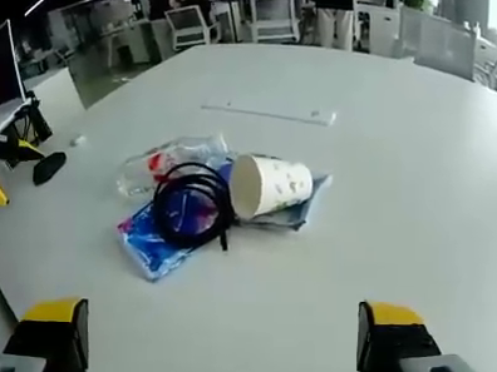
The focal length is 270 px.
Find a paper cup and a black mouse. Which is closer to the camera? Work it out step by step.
Paper cup: pixel (272, 184), depth ~ 27.0 cm
Black mouse: pixel (50, 168), depth ~ 51.4 cm
Comparison: 27.0 < 51.4
Closer to the camera: paper cup
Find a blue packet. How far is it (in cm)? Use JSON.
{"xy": [149, 236], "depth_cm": 31.9}
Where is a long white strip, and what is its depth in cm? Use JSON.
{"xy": [267, 112], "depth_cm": 53.3}
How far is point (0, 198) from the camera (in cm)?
21.0
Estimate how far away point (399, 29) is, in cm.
149.5
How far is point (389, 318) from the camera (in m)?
0.074
